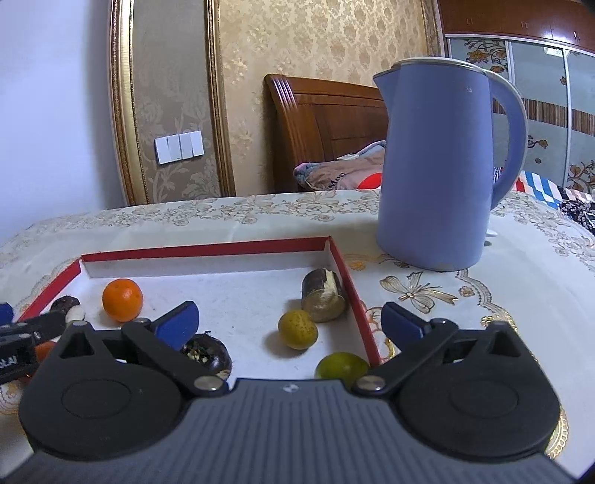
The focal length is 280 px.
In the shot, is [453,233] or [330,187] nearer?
[453,233]

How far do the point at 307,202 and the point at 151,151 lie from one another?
60.8 centimetres

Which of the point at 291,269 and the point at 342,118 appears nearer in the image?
the point at 291,269

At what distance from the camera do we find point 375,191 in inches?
21.23

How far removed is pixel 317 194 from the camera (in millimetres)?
537

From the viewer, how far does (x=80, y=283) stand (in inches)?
10.56

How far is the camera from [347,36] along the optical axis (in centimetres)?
127.4

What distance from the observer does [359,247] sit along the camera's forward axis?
335 millimetres

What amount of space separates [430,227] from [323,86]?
3.837ft

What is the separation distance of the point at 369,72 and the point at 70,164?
167.3 centimetres

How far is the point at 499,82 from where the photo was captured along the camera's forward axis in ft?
0.695

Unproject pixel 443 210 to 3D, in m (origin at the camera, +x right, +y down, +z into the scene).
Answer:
(0.159, -0.027, 0.255)

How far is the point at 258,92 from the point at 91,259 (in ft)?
3.268

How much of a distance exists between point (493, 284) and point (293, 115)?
3.349 feet

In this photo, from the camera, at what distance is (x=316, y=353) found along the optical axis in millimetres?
189

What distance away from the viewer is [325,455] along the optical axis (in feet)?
0.122

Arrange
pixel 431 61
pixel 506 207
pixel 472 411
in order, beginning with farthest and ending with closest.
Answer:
pixel 506 207, pixel 431 61, pixel 472 411

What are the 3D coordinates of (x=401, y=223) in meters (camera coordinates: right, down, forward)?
(0.123, -0.015, 0.291)

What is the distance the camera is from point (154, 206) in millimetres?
547

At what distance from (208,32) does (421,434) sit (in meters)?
1.112

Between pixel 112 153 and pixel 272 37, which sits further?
pixel 272 37

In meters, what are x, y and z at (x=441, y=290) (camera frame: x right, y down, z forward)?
(0.148, 0.053, 0.241)

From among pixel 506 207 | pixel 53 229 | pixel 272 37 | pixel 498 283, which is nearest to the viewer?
pixel 498 283
